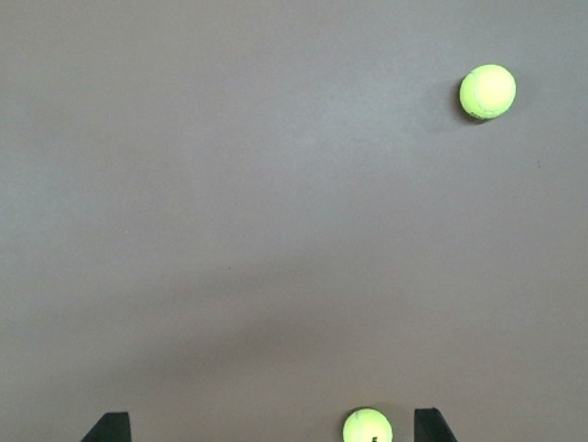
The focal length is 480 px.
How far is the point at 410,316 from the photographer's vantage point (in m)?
0.668

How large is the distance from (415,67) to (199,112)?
0.959ft

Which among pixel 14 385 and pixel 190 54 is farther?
pixel 14 385

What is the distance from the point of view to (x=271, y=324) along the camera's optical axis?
26.68 inches

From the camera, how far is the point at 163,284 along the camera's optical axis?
2.227 ft

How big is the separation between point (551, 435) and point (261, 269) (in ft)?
1.599

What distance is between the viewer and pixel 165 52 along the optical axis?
647 mm

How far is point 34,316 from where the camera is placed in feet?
2.267

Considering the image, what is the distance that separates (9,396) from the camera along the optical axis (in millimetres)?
705

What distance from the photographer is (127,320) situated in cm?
68.6

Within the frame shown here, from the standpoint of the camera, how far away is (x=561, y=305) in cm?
65.8

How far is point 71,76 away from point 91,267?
0.851 feet

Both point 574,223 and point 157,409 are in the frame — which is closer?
point 574,223

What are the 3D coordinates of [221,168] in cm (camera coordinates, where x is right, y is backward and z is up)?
(-9.7, -65.9, 7.0)

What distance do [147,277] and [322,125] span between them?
0.322 meters

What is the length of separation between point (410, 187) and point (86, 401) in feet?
1.841

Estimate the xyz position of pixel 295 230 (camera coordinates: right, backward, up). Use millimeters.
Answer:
(2, -664, -14)

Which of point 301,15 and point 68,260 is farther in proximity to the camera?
point 68,260

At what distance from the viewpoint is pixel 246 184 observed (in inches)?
25.99

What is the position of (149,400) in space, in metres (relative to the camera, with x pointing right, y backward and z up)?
(-0.211, -0.696, -0.263)

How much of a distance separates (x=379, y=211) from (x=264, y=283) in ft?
0.618
